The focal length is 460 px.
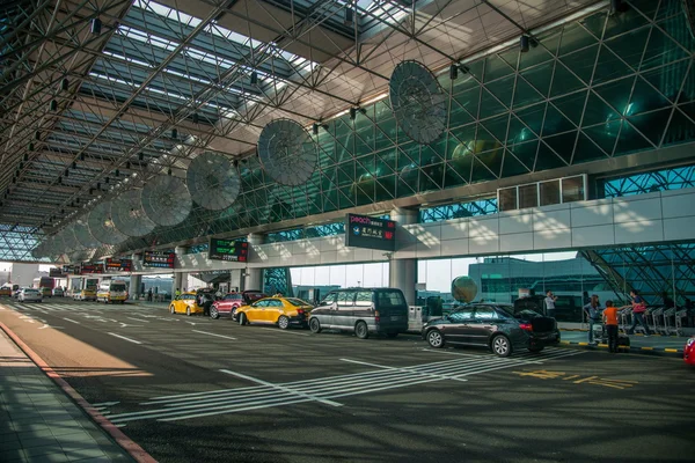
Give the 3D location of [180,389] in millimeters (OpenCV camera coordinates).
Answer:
(-2985, 2820, 8117)

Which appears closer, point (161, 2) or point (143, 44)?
point (161, 2)

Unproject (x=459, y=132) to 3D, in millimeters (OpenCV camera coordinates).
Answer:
(6117, -5420, 24906)

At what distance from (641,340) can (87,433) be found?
1864 centimetres

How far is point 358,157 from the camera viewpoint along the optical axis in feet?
99.5

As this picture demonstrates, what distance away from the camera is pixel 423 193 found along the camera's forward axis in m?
26.9

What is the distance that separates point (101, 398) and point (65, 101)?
1093 inches

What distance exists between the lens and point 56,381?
8.23m

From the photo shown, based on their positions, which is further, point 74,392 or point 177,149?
point 177,149

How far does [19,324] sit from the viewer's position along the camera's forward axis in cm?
1991

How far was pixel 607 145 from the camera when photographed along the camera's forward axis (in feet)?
65.7

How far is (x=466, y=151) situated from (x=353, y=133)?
8.47 meters

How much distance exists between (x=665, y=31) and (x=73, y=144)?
4327 cm

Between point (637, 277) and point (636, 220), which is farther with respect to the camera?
point (637, 277)

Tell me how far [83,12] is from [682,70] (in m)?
25.7

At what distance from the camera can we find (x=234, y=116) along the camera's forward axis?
33.6 m

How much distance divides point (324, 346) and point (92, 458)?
34.9ft

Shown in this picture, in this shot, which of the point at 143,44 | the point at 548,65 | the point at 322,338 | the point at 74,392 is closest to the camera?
the point at 74,392

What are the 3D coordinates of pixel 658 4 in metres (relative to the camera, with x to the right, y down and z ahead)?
(12.25, -8.96, 17.92)

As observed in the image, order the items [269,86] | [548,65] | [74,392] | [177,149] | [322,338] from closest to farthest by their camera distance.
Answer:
[74,392], [322,338], [548,65], [269,86], [177,149]

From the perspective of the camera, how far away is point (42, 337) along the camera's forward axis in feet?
50.8

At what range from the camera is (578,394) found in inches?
326

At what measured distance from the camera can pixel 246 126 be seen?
3447cm
